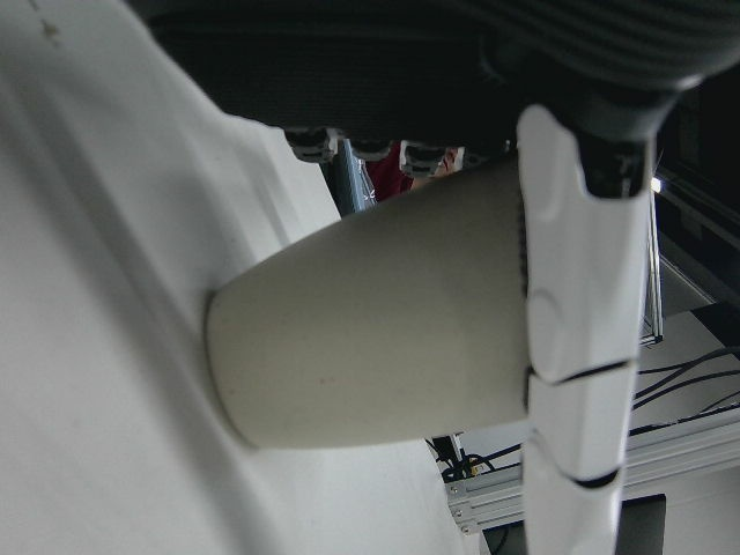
The Euclidean distance from the cup @ <371, 337> to point <281, 261> measures 3.8 cm.
The distance of point <563, 383> from point <635, 223> is about 3.1 cm.
The cup @ <371, 337> is at a depth of 11.7 cm.
The distance from point <542, 416> to point <220, 498> is 8.4 cm.
The depth of point <338, 315> is 12.1 cm.
The estimated depth of point <563, 383> from the camera is 9.3 cm.
The distance between the lens and point <220, 498> is 13.6 cm.
In the comparison between point <635, 223> and point <542, 416>, the closer to the camera is point <635, 223>.
